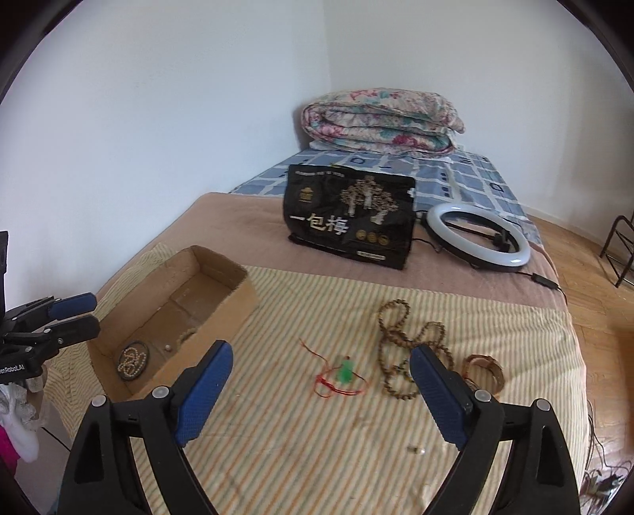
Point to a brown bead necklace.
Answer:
(400, 349)

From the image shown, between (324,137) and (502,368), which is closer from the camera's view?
(502,368)

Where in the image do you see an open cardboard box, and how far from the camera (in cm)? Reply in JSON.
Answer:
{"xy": [238, 293], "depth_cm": 29.7}

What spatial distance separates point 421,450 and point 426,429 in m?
0.025

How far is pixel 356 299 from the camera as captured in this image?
347 millimetres

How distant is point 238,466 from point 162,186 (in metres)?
0.668

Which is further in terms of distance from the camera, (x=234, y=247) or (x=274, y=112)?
(x=274, y=112)

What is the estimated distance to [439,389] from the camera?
0.246 ft

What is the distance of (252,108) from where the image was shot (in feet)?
2.452

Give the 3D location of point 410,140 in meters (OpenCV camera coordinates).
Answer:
(0.403, -0.591, 0.900)

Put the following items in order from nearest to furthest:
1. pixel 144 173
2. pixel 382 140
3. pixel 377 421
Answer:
pixel 377 421, pixel 144 173, pixel 382 140

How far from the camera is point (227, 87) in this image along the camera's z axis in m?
0.603

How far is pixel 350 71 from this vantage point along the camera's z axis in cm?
110.1

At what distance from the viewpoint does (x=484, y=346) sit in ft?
0.846

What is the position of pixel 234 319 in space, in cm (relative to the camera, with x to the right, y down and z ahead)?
(-11.2, 6.0, 30.9)

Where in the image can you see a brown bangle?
(487, 370)

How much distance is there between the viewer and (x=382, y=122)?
896 millimetres

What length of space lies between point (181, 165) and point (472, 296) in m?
0.773

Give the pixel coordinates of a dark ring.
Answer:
(133, 359)

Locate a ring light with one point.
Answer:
(478, 234)

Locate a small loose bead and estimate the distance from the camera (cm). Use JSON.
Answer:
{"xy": [167, 348], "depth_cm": 29.7}

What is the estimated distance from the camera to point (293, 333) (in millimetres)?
314

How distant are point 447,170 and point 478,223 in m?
0.474
